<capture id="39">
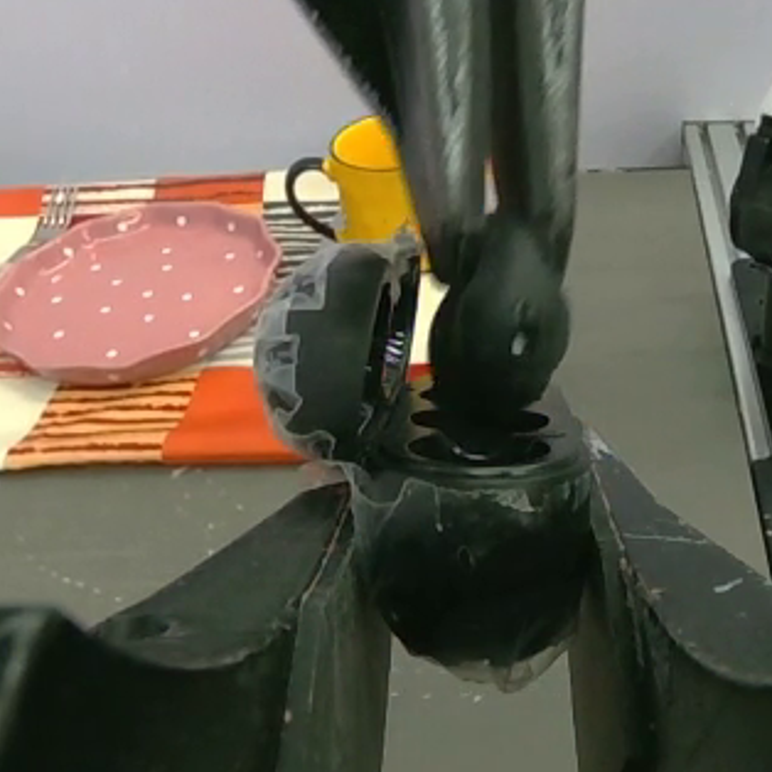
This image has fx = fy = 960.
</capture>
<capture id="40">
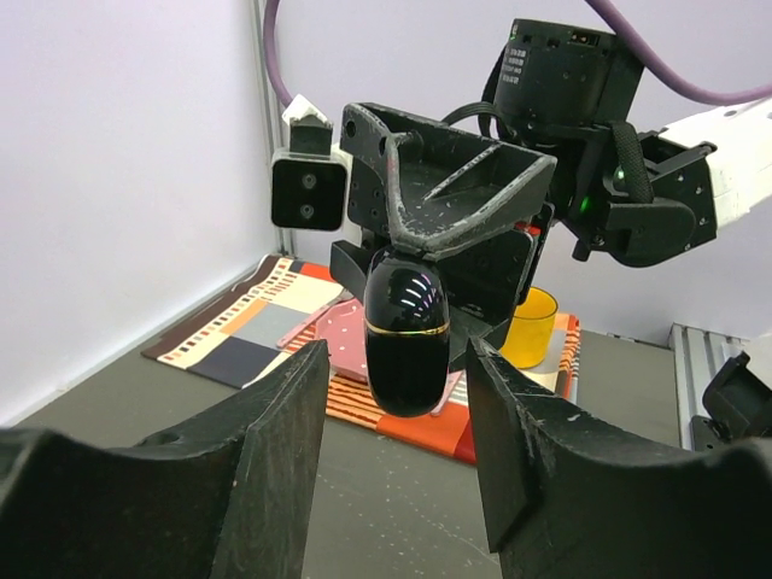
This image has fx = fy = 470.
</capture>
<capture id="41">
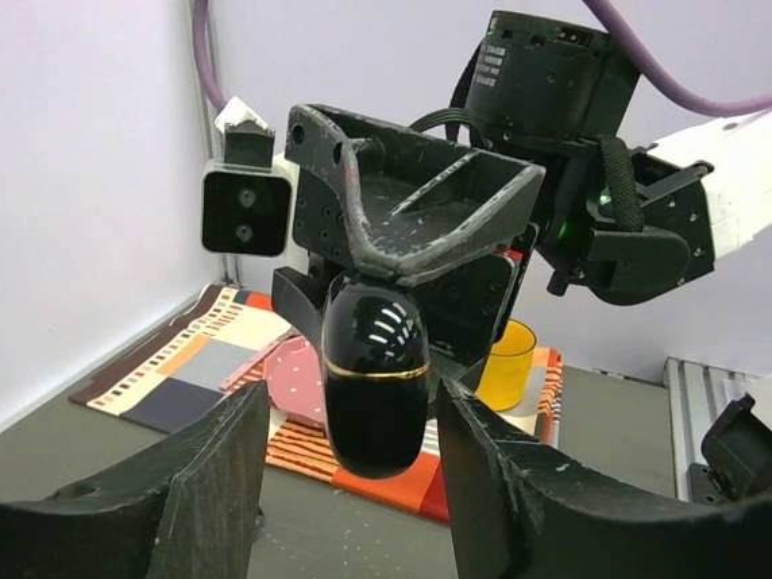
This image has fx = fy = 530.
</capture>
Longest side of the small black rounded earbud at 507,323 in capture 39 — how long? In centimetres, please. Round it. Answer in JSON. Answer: {"estimate_cm": 2}
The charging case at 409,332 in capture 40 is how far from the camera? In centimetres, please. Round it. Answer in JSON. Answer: {"estimate_cm": 12}
